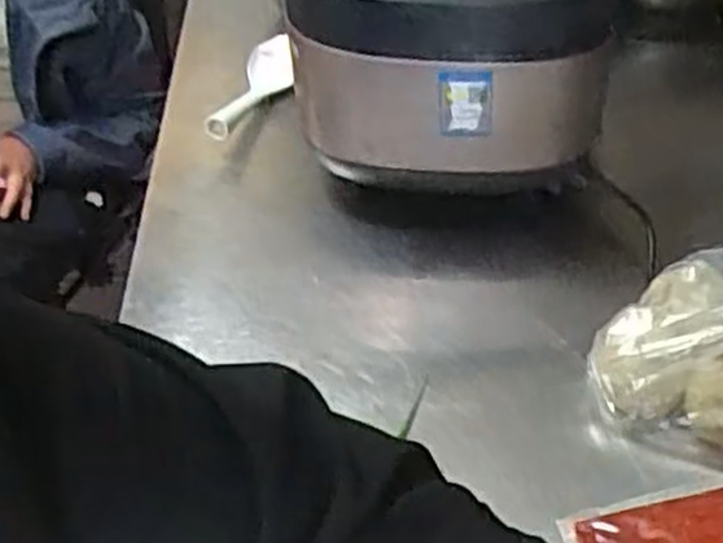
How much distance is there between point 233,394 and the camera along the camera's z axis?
36.1 cm

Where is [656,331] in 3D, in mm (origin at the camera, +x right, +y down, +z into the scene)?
(234, 47, 735)

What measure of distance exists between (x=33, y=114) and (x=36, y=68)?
0.07 meters

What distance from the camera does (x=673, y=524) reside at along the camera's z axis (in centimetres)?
66.2

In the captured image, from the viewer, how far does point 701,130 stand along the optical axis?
1.23 meters

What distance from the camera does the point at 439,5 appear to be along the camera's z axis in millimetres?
763

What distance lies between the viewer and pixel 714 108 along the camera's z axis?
1203 mm

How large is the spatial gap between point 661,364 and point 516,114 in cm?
25.6

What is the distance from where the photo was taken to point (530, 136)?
0.85 meters

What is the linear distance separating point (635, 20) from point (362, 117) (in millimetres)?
448

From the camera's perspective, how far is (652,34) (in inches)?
44.87

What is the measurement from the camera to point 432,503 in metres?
0.40

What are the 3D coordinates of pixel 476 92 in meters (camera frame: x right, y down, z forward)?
(0.099, -0.149, 0.816)

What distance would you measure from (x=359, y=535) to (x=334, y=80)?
0.55m

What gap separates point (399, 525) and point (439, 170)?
21.36 inches

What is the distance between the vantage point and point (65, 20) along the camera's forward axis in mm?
1373

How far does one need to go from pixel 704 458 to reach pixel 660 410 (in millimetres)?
53

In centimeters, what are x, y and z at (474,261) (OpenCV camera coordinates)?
(11.2, -0.9, 92.9)
